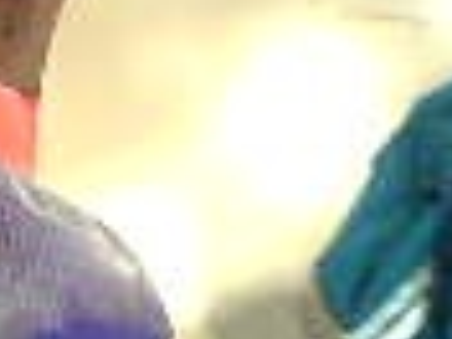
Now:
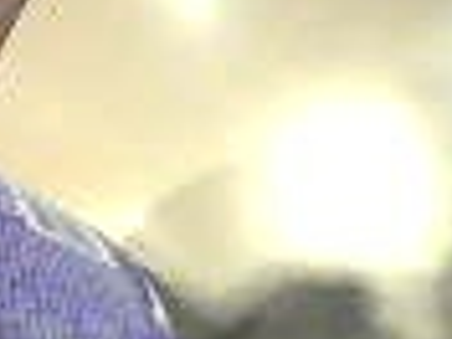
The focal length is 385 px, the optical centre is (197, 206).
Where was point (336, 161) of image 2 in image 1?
[251, 126]
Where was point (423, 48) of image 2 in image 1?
[289, 68]
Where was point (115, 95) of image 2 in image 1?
[140, 98]
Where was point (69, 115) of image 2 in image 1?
[114, 111]
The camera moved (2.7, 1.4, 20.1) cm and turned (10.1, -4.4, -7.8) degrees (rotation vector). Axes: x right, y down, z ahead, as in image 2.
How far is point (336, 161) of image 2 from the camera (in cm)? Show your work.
Same point in image 1: (251, 126)
Lens distortion: small
Without the rotation = (251, 126) rotated by (-10.1, 4.4, 7.8) degrees = (286, 204)
Disparity in x = 286 - 336 = -50 px
Pixels from centre = 286 - 197 = 89 px
Depth = (focal length * move right - pixels from centre * move ahead) / disparity = (385 * 2.7 - 89 * 20.1) / (-50) = (1039.5 - 1788.9) / (-50) = -749.4 / (-50) = 15.0 cm
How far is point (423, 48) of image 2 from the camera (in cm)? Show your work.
Same point in image 1: (289, 68)
Lens distortion: too large to triangulate
Estimated depth: about 13.9 cm
